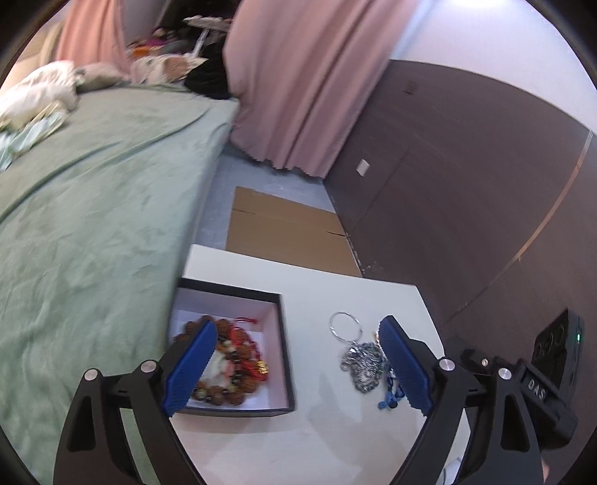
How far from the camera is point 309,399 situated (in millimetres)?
214

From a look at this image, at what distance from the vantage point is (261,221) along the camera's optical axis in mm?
1145

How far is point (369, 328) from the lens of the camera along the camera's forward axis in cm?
32.2

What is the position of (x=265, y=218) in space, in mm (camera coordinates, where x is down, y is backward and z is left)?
(-191, -1174, 172)

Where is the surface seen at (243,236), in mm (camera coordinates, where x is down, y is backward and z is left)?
(-87, -1021, 247)

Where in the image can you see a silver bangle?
(345,327)

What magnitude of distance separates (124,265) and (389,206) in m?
1.090

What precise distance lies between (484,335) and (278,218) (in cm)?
108.9

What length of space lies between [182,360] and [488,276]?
797 mm

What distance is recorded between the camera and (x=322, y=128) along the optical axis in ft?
4.586

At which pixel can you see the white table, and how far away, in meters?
[336, 291], 0.350 meters

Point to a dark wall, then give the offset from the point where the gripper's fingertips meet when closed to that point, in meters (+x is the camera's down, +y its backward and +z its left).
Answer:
(466,187), offset (-0.288, -0.521, -0.624)

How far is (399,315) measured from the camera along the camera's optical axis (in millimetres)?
368

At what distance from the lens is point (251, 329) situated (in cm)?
24.6

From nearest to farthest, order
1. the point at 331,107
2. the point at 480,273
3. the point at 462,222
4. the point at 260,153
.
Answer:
the point at 480,273 < the point at 462,222 < the point at 331,107 < the point at 260,153

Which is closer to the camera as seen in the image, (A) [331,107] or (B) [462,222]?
(B) [462,222]

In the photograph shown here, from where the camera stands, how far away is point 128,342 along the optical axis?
17.2 centimetres

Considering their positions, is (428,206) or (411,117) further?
(411,117)

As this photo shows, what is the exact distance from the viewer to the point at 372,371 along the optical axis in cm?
26.8

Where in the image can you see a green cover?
[93,231]

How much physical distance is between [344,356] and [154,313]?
0.236 metres

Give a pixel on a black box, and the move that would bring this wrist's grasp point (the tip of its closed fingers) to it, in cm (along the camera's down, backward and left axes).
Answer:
[282, 336], offset (3.9, -6.9, 1.4)
